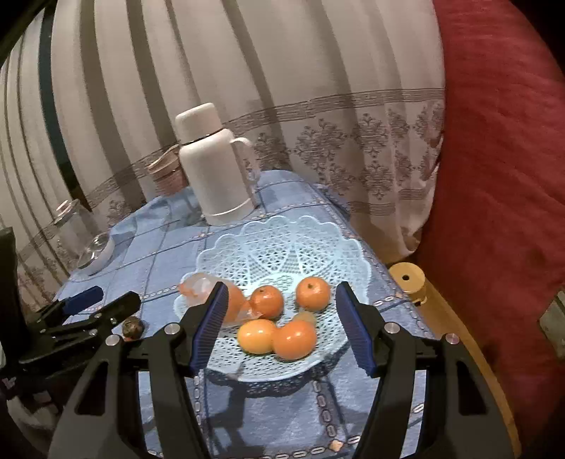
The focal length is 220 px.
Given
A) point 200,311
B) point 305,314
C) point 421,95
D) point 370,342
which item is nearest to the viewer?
point 370,342

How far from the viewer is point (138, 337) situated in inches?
9.65

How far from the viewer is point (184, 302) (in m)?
0.226

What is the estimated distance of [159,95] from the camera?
18.45 inches

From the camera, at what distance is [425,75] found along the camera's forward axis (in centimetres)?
51.9

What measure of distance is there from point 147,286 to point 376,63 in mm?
851

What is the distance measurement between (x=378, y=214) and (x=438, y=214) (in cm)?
36.4

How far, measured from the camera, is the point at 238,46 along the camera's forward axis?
0.449m

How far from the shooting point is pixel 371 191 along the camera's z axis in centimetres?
71.6

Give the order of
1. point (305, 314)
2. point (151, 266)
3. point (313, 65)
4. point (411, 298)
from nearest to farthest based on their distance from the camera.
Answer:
point (305, 314) → point (151, 266) → point (313, 65) → point (411, 298)

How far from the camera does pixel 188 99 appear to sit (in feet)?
1.524

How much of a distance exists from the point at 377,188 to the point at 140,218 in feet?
2.541

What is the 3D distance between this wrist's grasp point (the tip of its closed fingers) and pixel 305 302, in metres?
0.101

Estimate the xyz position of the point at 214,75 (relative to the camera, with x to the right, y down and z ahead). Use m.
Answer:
(-0.171, -0.406, 0.442)

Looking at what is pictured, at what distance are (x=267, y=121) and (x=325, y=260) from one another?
1.621ft

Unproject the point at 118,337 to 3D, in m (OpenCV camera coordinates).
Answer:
(-0.067, 0.044, 0.063)

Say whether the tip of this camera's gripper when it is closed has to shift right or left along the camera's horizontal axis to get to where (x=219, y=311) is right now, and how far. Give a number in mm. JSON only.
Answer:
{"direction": "left", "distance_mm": 33}

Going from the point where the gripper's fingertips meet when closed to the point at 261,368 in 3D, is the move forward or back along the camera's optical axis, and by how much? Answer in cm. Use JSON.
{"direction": "forward", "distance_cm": 3.9}

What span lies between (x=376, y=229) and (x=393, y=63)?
25.61 inches

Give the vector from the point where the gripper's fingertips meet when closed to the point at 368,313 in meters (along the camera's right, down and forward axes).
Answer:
(0.038, 0.000, -0.043)

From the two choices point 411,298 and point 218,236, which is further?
point 411,298

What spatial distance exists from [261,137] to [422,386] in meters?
0.672

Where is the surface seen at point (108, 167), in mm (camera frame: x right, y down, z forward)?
(-558, -209, 520)

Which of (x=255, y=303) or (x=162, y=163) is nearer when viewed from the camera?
(x=255, y=303)

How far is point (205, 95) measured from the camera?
470 millimetres

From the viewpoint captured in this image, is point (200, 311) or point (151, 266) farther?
point (151, 266)

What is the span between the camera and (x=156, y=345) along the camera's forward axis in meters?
0.065
